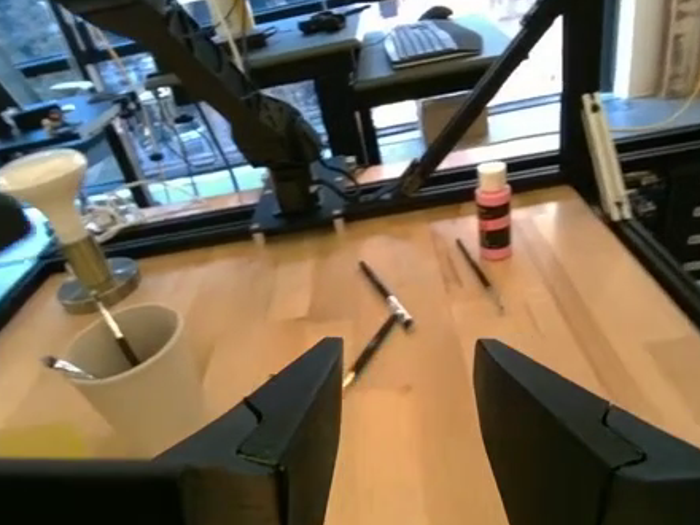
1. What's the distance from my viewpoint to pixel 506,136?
Approximately 306.2cm
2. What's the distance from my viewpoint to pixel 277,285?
Approximately 58.7cm
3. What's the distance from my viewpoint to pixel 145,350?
Approximately 39.0cm
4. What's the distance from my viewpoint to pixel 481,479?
Approximately 33.4cm
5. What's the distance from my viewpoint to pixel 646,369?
Approximately 38.4cm
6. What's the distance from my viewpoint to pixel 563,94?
Approximately 59.8cm
